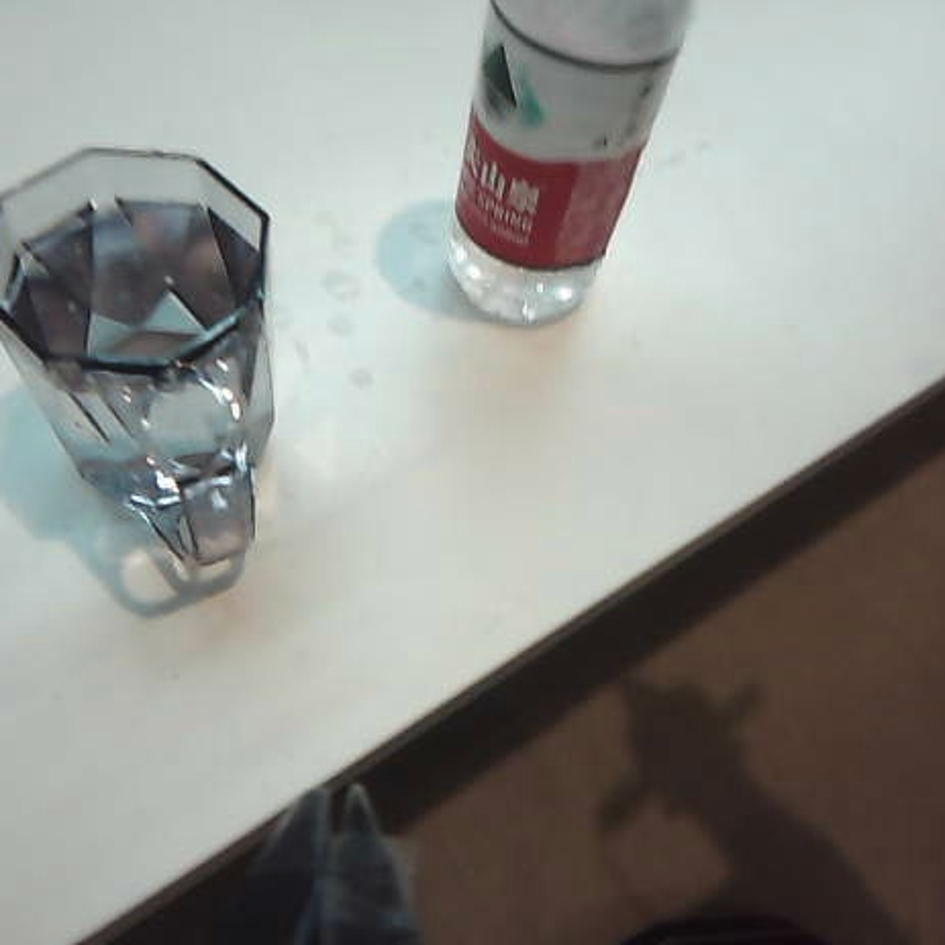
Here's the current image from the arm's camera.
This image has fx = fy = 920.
Input: Side offset from my fingertips to the bottle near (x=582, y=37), in cm?
Output: right by 5.5 cm
Input: How far in front of the tool tip does the bottle sit along the tool axis, ignoring sideways offset, in cm?
Output: 24.6 cm
Input: Up or down, going by the wrist camera, to point the end effector at the bottle?
Output: up
